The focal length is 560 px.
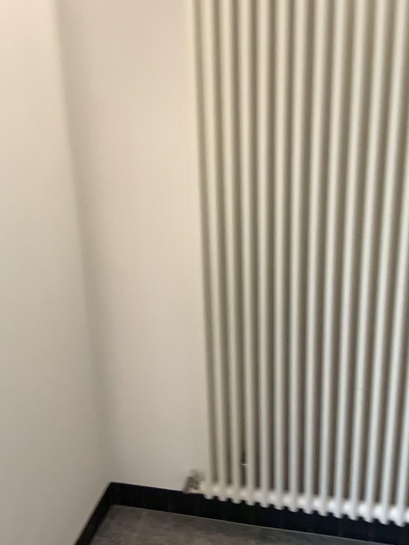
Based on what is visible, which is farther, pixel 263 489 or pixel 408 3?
pixel 263 489

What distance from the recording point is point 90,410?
1.84 m

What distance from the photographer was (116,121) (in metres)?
1.62

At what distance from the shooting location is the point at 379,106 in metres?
1.36

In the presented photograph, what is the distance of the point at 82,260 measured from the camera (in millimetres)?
1748

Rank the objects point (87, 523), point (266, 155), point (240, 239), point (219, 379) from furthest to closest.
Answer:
point (87, 523)
point (219, 379)
point (240, 239)
point (266, 155)

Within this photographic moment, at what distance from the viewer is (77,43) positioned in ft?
5.13

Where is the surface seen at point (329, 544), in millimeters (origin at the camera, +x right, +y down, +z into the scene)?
(407, 885, 1861)

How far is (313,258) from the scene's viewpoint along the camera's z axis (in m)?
1.55

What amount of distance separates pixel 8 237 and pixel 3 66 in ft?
1.27

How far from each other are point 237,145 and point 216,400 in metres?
0.82

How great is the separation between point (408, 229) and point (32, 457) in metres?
1.15

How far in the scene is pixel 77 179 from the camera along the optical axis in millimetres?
1689

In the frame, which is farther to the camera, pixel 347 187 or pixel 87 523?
pixel 87 523

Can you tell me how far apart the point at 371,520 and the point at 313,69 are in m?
1.38

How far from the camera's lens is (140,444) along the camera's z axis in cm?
199

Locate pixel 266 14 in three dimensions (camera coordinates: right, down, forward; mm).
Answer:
(151, -632, 1335)

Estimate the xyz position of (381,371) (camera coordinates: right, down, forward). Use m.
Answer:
(0.51, 0.28, 1.61)

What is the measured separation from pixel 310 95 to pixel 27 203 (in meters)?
0.76

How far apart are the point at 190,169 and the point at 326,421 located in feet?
2.82

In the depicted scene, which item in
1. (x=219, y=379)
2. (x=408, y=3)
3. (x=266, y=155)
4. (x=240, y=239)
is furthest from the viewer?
(x=219, y=379)

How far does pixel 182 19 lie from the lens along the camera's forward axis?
4.82 feet

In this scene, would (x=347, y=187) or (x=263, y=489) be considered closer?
(x=347, y=187)
